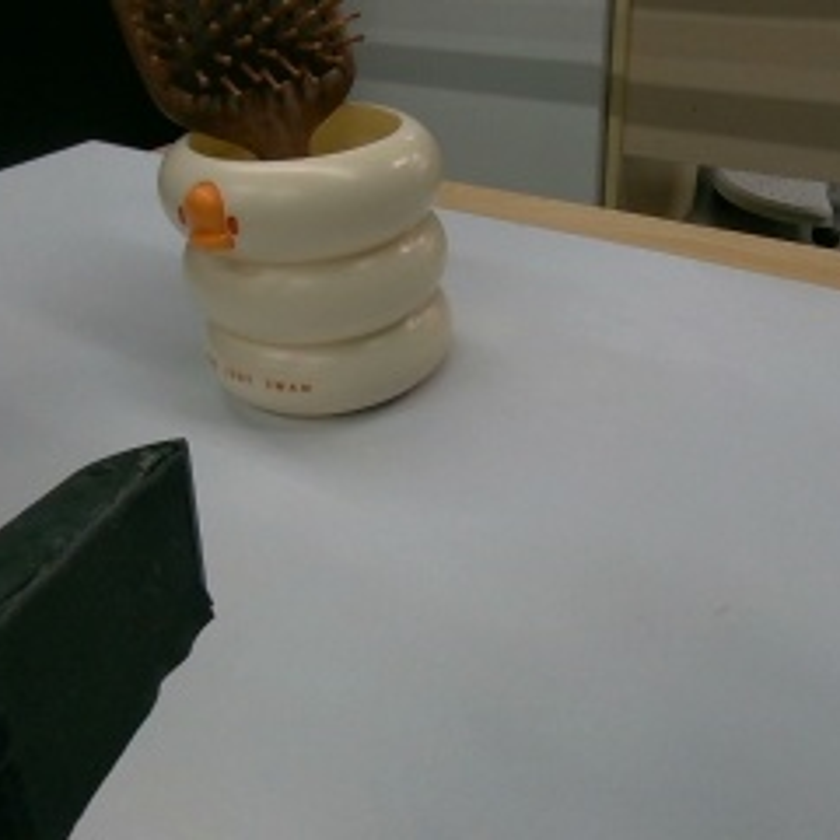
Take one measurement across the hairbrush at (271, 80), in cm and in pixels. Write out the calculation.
True span ≈ 7.3 cm
Opposite edges: (145, 80), (351, 80)
Apparent span = 351 − 145 = 206 px
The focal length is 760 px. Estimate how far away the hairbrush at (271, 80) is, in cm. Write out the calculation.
Distance = focal length × true span / apparent span = 760 × 7.3 / 206 = 26.9 cm
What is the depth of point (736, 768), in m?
0.181
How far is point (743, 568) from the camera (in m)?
0.231
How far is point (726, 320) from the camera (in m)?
0.353
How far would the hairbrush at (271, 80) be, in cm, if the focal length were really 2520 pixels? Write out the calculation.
Distance = focal length × true span / apparent span = 2520 × 7.3 / 206 = 89.3 cm
